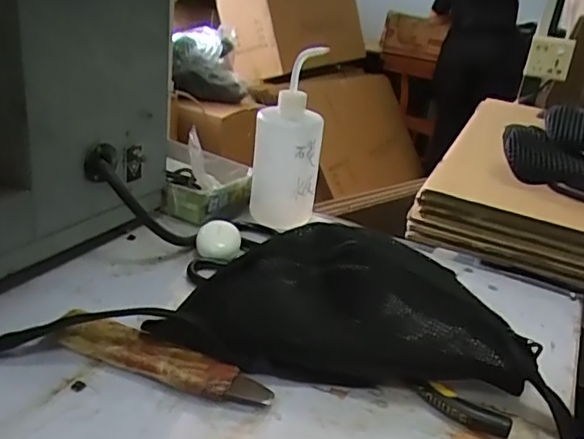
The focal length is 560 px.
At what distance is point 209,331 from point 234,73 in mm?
2269

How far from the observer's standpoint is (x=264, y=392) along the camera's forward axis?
0.415 metres

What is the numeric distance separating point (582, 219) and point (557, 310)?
16.0 centimetres

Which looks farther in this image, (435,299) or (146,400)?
(435,299)

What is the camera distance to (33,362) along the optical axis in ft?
1.392

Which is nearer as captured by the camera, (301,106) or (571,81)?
(301,106)

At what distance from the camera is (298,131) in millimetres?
632

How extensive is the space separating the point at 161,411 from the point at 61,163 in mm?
250

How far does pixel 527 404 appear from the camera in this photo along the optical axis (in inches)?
17.41

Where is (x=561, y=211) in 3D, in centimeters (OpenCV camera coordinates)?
(33.2, -0.9, 68.8)

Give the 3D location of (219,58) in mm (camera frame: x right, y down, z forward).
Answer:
(-308, -686, 2386)

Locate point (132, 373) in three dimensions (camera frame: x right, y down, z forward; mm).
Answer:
(-121, 117, 425)

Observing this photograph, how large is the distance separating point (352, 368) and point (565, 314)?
274 millimetres

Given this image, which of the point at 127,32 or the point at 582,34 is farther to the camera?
the point at 582,34

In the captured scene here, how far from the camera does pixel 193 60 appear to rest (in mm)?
2344

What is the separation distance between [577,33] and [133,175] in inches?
34.08

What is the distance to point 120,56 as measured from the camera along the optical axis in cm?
53.5

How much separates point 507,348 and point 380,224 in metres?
0.723

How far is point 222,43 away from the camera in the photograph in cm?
230.8

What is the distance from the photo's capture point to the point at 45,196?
505 mm

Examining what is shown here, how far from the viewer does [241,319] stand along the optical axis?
1.466 ft

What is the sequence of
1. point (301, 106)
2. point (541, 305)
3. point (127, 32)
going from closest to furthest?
point (127, 32) < point (541, 305) < point (301, 106)

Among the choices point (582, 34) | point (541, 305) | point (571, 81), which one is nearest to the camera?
point (541, 305)
